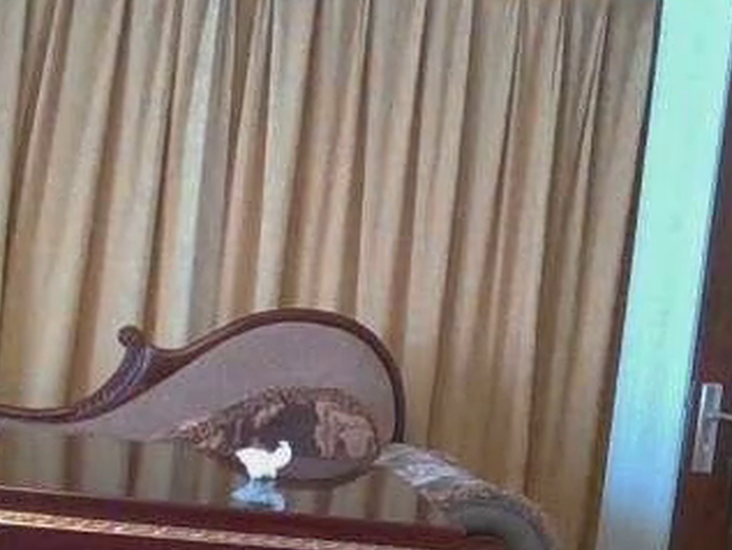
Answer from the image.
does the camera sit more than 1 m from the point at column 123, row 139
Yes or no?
yes
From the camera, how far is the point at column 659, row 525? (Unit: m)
That's 2.514 m.
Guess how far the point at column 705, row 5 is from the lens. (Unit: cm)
Depth: 276.7 cm.
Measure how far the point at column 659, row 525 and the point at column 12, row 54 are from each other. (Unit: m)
Around 2.501 m, point to point.
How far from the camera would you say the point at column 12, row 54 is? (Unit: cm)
302.0 cm or so.
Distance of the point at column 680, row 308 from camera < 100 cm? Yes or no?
no
